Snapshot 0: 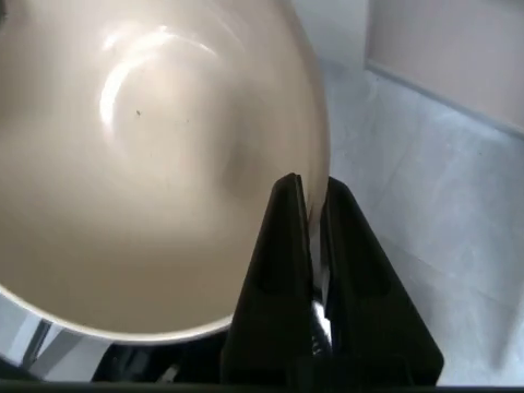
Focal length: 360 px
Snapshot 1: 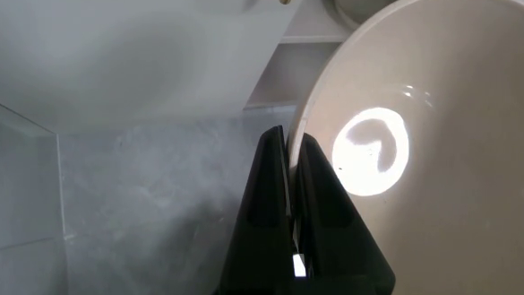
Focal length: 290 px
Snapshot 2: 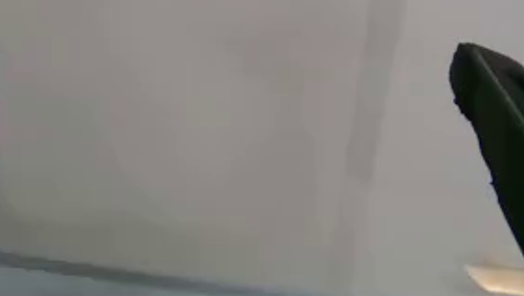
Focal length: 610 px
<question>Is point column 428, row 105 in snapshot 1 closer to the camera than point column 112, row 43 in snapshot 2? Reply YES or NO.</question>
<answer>YES</answer>
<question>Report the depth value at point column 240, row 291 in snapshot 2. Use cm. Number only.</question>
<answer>82.4</answer>
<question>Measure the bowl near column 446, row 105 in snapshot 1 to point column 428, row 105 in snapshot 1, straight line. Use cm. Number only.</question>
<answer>0.9</answer>
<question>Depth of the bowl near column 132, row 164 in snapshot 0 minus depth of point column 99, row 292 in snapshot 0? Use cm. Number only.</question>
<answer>3.4</answer>
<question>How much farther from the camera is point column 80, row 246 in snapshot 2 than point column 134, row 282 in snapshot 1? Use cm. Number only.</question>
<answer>12.1</answer>
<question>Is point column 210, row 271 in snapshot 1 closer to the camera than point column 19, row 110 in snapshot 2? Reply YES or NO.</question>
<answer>NO</answer>
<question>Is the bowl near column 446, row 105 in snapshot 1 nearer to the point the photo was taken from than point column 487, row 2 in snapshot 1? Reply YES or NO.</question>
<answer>NO</answer>
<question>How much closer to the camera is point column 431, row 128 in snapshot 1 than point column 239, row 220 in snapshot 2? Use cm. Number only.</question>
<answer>56.3</answer>
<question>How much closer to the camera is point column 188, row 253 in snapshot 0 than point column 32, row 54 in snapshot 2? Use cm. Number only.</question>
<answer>37.7</answer>
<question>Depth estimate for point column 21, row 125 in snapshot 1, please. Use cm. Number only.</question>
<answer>50.6</answer>
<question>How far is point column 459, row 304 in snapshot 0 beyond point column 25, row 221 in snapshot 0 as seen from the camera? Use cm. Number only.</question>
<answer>42.8</answer>
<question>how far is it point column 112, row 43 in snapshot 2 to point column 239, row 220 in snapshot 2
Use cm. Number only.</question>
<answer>27.9</answer>
